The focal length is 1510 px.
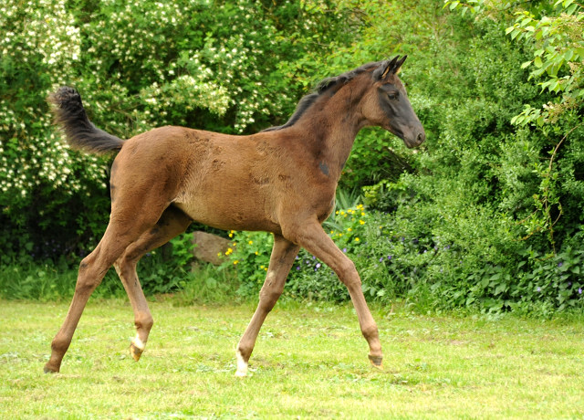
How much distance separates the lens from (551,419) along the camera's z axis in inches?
355

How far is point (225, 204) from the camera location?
12.4m

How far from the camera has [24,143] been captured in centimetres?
2430

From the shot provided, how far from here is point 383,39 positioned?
27.7 meters

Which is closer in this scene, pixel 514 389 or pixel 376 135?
pixel 514 389

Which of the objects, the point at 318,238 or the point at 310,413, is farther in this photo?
the point at 318,238

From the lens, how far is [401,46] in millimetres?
26500

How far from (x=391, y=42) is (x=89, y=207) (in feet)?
21.4

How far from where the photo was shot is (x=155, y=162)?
12477 mm

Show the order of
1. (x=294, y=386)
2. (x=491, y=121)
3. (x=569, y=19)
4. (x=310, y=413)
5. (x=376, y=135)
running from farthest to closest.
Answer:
(x=376, y=135) > (x=491, y=121) > (x=569, y=19) > (x=294, y=386) > (x=310, y=413)

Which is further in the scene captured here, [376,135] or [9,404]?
[376,135]

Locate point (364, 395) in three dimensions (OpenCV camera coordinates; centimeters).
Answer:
(50, 129, 1046)

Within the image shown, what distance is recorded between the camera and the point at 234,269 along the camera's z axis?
27.4 metres

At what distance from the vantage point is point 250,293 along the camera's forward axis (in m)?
25.6

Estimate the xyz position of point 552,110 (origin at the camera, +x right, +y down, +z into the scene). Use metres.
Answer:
(2.76, -1.06, 15.99)

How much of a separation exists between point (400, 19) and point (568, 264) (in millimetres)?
8481

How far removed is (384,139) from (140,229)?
559 inches

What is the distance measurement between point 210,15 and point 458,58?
22.7ft

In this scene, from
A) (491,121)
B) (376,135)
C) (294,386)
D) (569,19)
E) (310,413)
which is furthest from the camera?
(376,135)

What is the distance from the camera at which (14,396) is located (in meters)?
10.6

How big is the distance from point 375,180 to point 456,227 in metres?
6.78

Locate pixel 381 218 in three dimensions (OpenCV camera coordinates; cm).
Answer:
(149, 14, 2500)

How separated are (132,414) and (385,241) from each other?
565 inches
